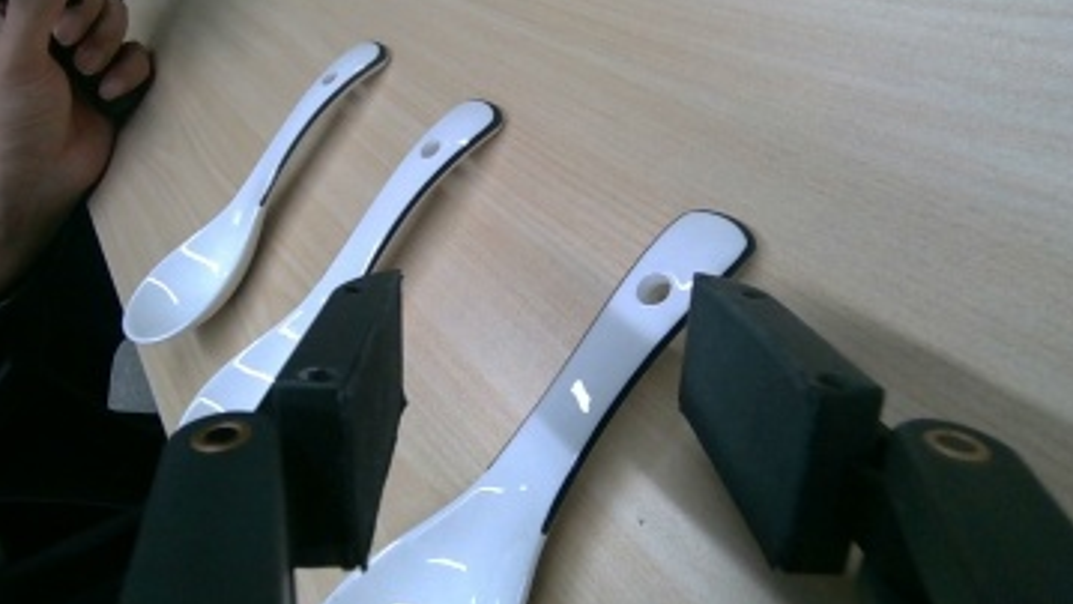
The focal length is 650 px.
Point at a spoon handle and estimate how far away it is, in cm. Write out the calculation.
Position in the image: (363, 58)
Edge pixels: (237, 204), (374, 42)
Size in the image = √((374 - 237)² + (204 - 42)²) = 212 px
Real size ≈ 7.5 cm
Depth = focal length × real size / size in the image = 650 × 7.5 / 212 = 23.0 cm
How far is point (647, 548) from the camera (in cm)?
11.8
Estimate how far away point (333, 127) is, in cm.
23.0
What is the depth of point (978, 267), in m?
0.100
